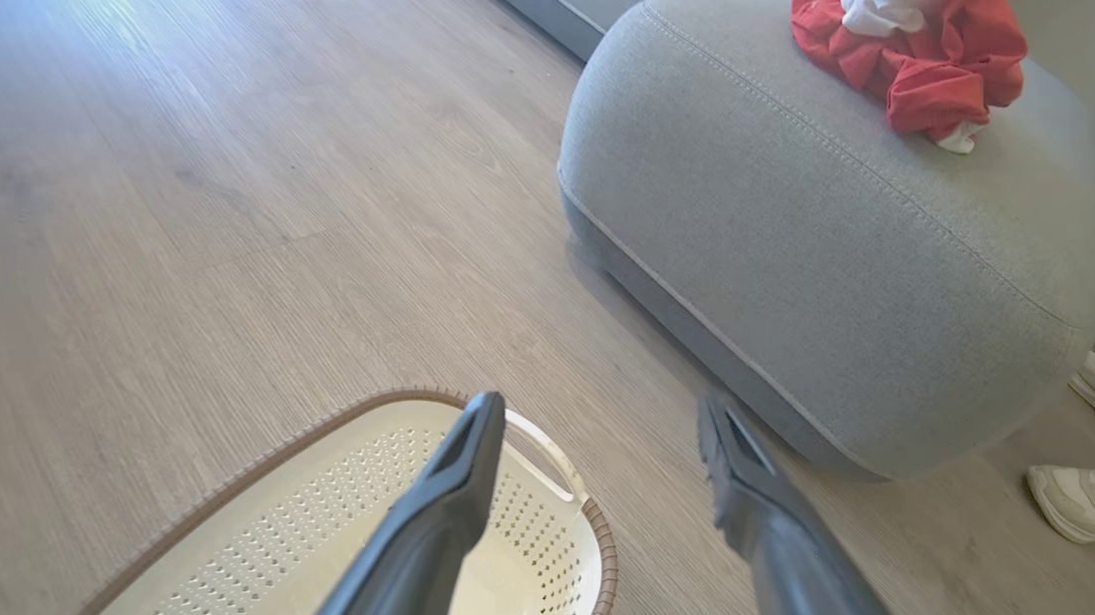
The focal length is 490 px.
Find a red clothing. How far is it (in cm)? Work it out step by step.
Position in the image: (941, 71)
Endpoints: (826, 70), (1020, 70)
Apparent span = 1020 − 826 = 194 px
Real span ≈ 15.0 cm
Distance from the camera = focal length × real span ÷ apparent span = 490 × 15.0 ÷ 194 = 37.9 cm
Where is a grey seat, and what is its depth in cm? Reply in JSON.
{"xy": [871, 270], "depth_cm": 43.2}
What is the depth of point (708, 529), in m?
0.539
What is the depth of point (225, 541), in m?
0.305
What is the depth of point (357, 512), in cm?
41.4
